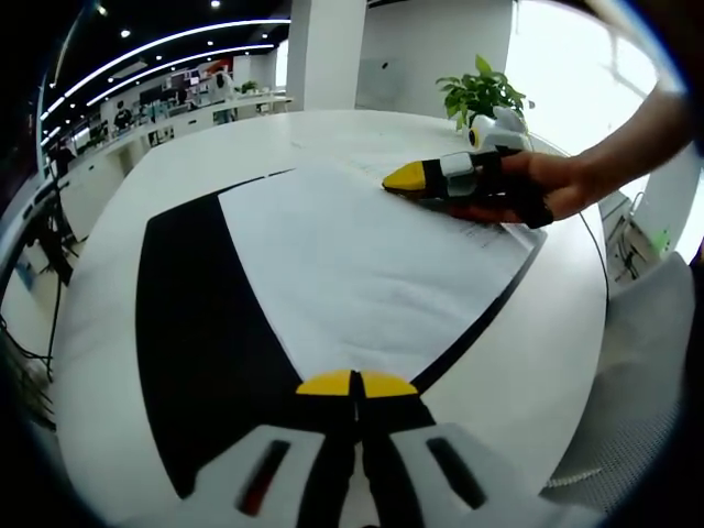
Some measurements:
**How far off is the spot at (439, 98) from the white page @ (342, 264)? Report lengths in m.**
2.94 meters.

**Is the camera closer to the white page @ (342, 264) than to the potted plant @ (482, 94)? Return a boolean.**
True

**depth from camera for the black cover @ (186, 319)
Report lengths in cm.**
13 centimeters.

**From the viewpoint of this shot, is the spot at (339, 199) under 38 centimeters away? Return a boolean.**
True

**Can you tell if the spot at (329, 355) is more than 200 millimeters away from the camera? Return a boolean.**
False

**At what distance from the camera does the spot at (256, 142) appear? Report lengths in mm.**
450 millimeters.

